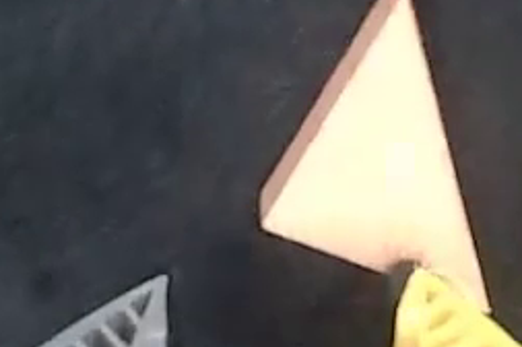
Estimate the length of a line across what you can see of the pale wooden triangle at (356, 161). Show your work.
Real span ≈ 2.4 cm
Edges: (265, 184), (445, 139)
Span in pixels = sqrt((445 - 265)^2 + (184 - 139)^2) = 186 px
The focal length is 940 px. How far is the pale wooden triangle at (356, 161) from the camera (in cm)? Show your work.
Depth = focal length * real span / span in pixels = 940 * 2.4 / 186 = 12.1 cm
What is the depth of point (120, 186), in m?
0.124
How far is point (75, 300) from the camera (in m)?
0.134
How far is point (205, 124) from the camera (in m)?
0.119
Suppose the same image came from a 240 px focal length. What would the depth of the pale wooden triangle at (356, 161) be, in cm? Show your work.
Depth = focal length * real span / span in pixels = 240 * 2.4 / 186 = 3.1 cm
